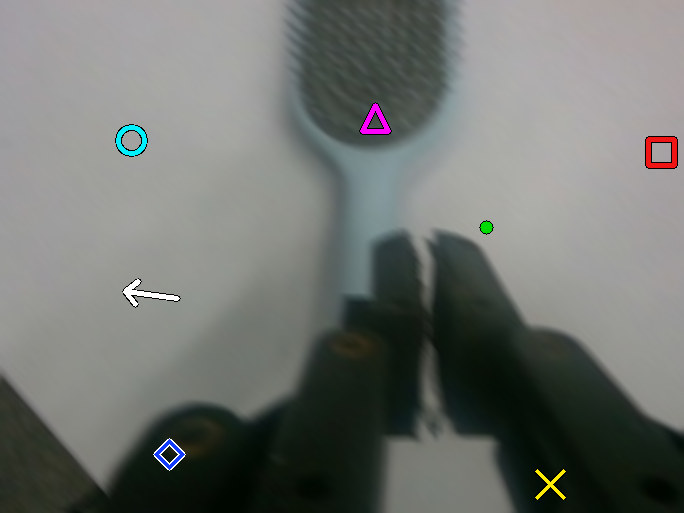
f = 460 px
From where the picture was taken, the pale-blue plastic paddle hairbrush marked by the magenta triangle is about 18.5 centimeters away.
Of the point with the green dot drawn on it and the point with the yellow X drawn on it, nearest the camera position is the point with the yellow X drawn on it.
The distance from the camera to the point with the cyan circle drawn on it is 21.5 centimeters.
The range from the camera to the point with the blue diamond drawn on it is 5.7 centimeters.
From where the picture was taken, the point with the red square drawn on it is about 20.0 centimeters away.
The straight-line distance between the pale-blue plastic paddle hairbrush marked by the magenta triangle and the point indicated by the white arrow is 12.9 centimeters.
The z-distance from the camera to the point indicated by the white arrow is 20.5 centimeters.
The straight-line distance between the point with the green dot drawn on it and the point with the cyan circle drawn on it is 16.4 centimeters.
